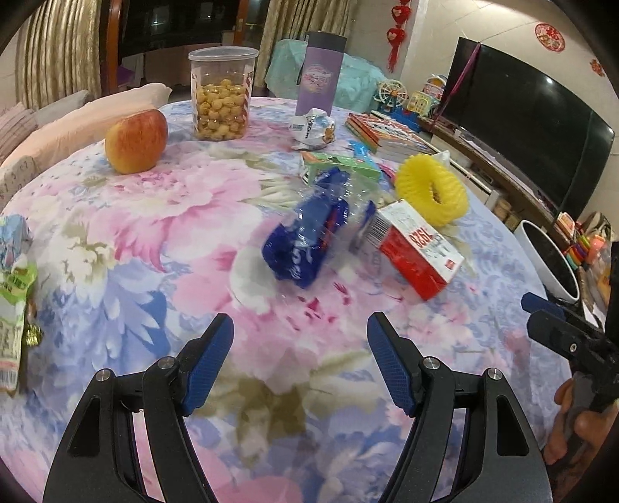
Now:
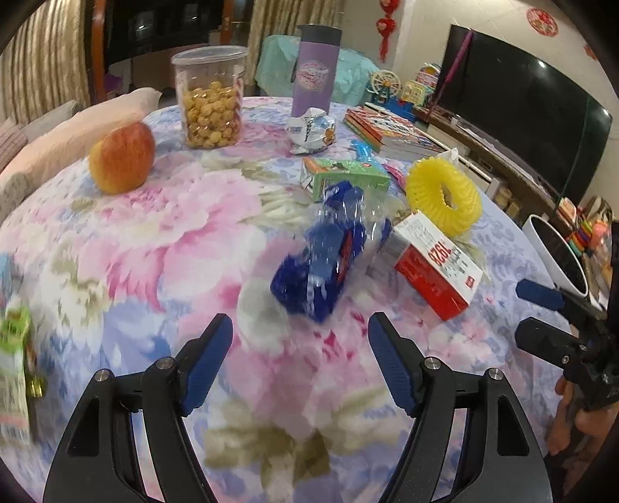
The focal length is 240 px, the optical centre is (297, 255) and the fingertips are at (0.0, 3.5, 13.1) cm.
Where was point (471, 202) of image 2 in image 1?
[454, 194]
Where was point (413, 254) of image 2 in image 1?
[395, 235]
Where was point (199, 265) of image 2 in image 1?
[200, 234]
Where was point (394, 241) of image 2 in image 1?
[377, 222]
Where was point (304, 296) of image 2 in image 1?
[291, 261]
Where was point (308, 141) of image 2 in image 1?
[308, 138]
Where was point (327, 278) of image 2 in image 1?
[312, 245]
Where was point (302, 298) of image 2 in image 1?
[289, 265]
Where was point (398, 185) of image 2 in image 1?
[390, 182]
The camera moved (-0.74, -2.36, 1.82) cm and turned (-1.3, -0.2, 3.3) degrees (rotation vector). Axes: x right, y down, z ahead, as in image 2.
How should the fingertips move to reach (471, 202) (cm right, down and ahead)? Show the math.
Same point in image 1: (454, 194)
Lens distortion: too large to triangulate
Depth by eye ≈ 17.2 cm
Right of the camera ≈ 15.8 cm
Down from the camera ≈ -4.8 cm
From the fingertips = (right, down, depth) - fingertips = (15.8, -4.8, 17.2) - (0.0, 3.5, 13.1) = (15.8, -8.3, 4.1) cm
Between the fingers? no
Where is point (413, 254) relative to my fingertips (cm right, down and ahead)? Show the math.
Same point in image 1: (395, 235)
Lens distortion: small
With the camera's turn undone = (395, 235) rotated by (1.3, 0.2, -3.3) degrees = (395, 224)
Shift in y = 224 - 254 = -30 px
Pixels from centre = 224 - 255 = -31 px
Depth = (focal length · move down - pixels from centre · move ahead) / shift = (240 · (-2.36) - (-31) · 1.82) / (-30) = (-566.4 - (-56.42)) / (-30) = -509.98 / (-30) = 17.0 cm
Right of the camera ≈ 9.0 cm
Down from the camera ≈ 0.0 cm
From the fingertips = (right, down, depth) - fingertips = (9.0, 0.0, 17.0) - (0.0, 3.5, 13.1) = (9.0, -3.5, 3.9) cm
Between the fingers? no
